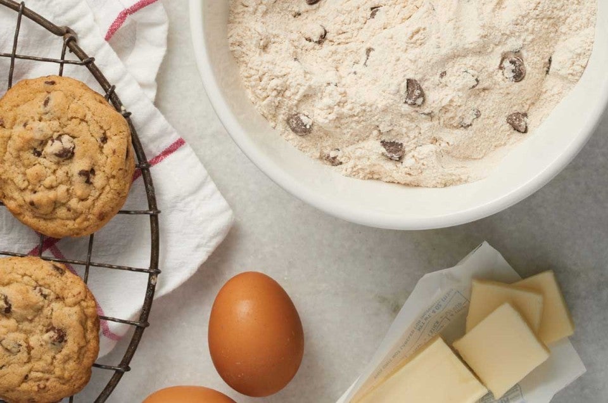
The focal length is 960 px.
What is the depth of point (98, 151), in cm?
41.9
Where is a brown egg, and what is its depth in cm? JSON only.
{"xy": [255, 335], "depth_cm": 43.2}
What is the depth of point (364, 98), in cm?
39.0
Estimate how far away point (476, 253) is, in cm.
45.1
